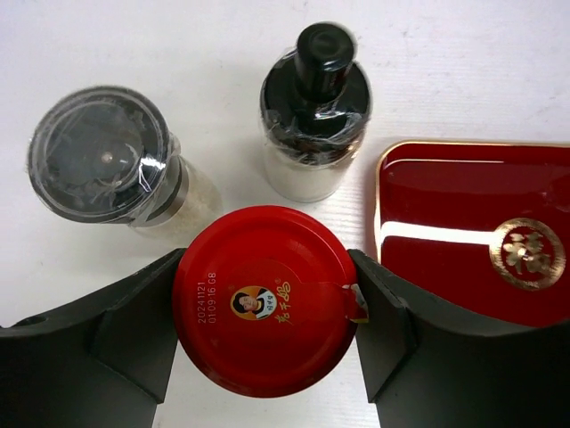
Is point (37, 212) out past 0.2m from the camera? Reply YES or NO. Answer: YES.
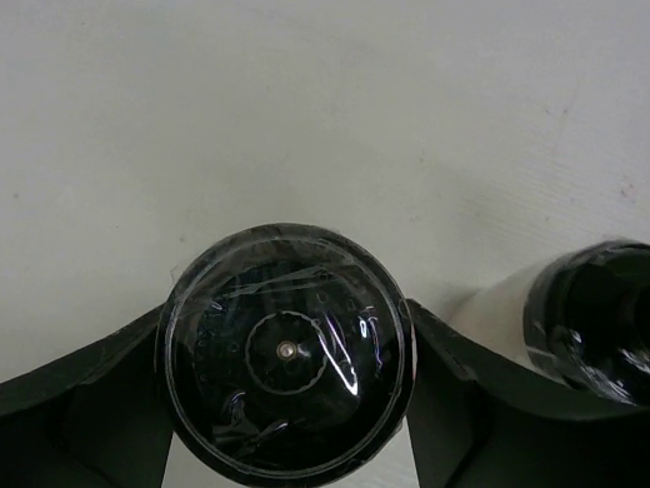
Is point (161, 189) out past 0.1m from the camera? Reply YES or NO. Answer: YES.
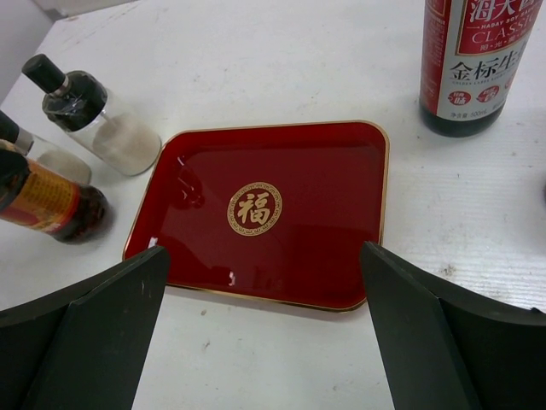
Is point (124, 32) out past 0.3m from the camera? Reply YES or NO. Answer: YES.
